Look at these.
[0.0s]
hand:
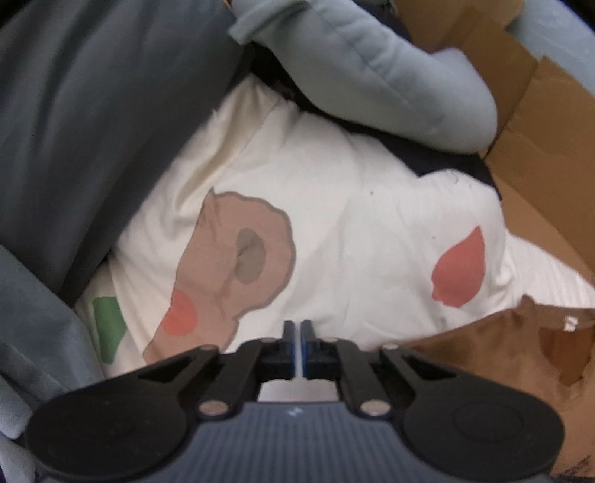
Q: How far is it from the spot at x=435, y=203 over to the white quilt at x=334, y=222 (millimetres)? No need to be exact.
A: 78 millimetres.
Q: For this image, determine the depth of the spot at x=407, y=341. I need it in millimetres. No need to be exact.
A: 164 millimetres.
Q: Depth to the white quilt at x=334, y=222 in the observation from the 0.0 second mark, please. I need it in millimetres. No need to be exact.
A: 171 millimetres.
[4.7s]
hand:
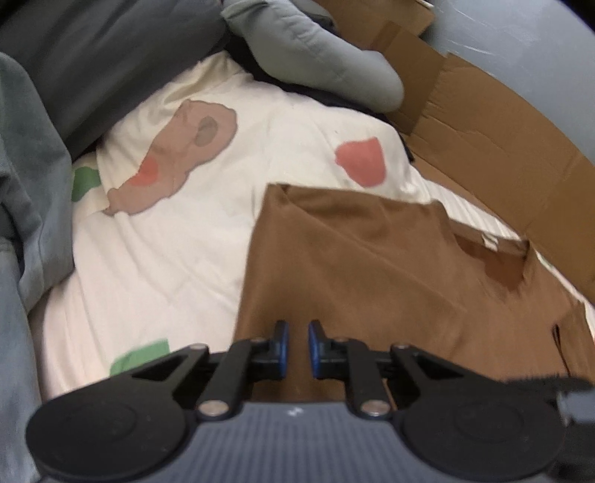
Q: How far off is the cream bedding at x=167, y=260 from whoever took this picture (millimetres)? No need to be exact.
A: 170 millimetres.
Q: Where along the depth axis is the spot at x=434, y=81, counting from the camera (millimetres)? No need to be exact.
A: 354 millimetres.
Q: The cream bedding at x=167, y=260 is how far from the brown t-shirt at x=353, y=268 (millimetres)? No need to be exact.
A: 129 millimetres.
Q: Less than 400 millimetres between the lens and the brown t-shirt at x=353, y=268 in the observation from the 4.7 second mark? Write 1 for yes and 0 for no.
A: 1
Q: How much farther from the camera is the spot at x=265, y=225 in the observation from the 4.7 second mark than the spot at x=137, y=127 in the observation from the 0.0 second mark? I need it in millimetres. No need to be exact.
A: 57 millimetres.
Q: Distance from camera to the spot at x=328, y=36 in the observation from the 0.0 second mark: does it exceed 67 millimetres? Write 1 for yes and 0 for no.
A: 1
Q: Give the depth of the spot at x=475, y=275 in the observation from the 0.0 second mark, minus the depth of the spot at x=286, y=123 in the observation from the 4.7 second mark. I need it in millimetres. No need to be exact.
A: -57 millimetres.
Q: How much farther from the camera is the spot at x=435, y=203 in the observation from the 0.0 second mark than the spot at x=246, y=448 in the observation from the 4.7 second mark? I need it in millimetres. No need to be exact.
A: 128 millimetres.
